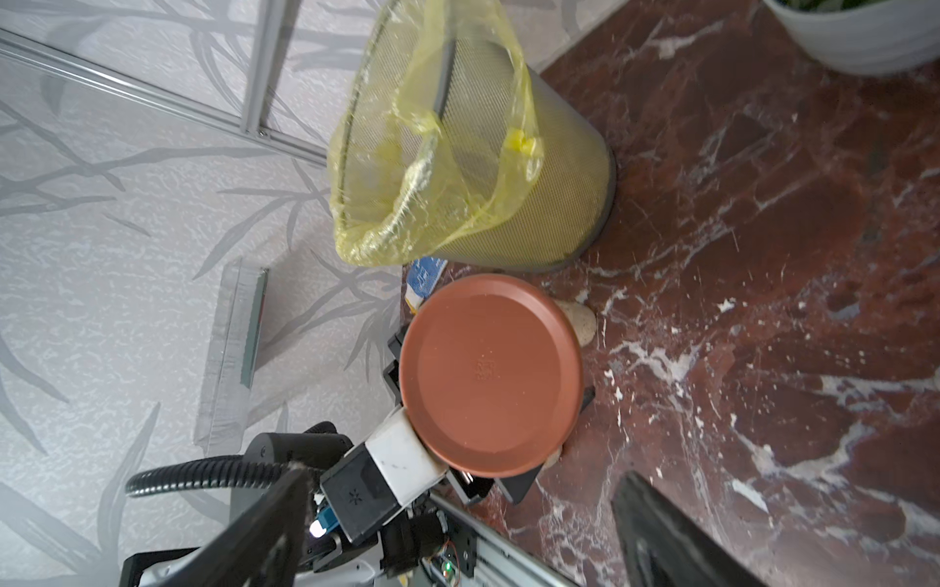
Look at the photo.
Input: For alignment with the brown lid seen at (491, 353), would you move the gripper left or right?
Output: It's right for the brown lid seen at (491, 353).
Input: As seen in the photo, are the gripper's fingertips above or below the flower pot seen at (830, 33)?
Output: In the photo, the gripper's fingertips are below the flower pot seen at (830, 33).
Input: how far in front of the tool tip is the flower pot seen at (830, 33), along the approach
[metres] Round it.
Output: Around 0.20 metres to go.
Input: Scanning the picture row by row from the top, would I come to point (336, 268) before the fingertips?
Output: Yes.
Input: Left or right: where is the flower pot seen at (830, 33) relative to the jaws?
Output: Right, that's it.
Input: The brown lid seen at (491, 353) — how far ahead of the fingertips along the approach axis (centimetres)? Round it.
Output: Something like 5 centimetres.
